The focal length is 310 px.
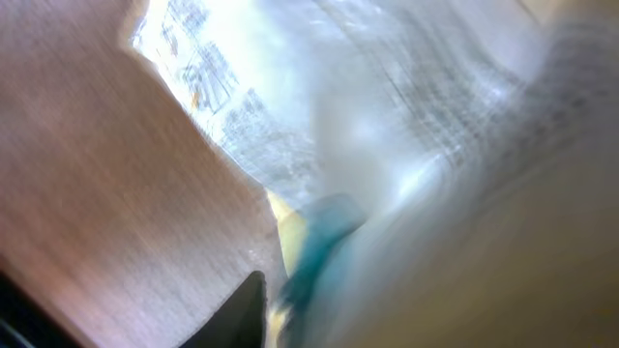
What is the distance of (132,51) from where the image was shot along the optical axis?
17.1 cm

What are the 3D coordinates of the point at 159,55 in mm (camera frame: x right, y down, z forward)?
(-80, -64, 169)

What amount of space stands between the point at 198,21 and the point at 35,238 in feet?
0.702

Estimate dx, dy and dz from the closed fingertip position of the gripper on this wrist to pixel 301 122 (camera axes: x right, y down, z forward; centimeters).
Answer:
(-0.3, -6.1, 6.9)

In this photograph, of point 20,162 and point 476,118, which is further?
point 20,162

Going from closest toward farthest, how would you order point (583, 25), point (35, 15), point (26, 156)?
point (583, 25) < point (35, 15) < point (26, 156)

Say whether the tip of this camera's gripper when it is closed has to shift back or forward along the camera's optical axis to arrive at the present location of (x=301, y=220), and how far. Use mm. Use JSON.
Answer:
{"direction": "forward", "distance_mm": 92}

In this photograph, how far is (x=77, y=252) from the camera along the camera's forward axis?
237mm

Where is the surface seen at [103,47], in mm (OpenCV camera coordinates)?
(-113, -70, 173)

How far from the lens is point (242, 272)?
216 mm

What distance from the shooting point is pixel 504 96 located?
0.458 feet

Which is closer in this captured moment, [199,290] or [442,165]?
[442,165]

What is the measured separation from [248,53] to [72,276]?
230 mm

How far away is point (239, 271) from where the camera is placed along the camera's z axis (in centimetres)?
21.6

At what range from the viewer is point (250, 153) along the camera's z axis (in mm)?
181

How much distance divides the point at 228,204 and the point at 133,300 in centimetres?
12.8

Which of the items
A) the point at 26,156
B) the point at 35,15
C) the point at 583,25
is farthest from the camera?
the point at 26,156

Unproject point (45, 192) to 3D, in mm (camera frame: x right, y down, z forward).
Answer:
(-184, 14, 219)

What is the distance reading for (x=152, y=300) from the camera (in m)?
0.242

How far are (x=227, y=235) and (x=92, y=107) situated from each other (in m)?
0.113

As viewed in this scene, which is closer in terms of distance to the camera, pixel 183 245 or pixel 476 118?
pixel 476 118

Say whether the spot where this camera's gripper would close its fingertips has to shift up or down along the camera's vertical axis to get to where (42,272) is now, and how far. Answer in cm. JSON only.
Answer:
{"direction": "down", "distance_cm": 4.6}

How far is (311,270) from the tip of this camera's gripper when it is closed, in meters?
0.102

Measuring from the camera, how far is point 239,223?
0.661 feet

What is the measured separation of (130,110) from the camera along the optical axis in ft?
0.605

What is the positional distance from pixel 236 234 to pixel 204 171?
0.151 ft

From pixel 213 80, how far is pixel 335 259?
123 millimetres
